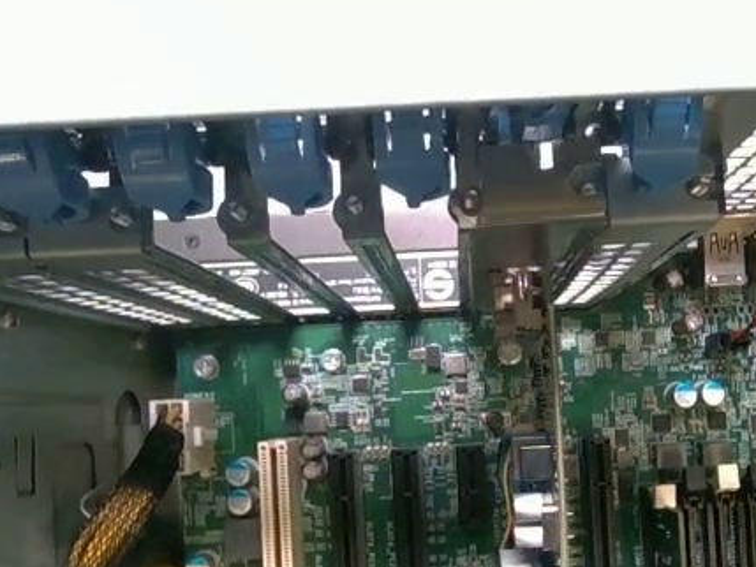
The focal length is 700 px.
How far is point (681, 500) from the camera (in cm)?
21.7
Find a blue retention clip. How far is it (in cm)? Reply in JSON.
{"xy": [166, 176], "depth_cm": 10.9}
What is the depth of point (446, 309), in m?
0.23
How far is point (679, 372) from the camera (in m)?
0.23
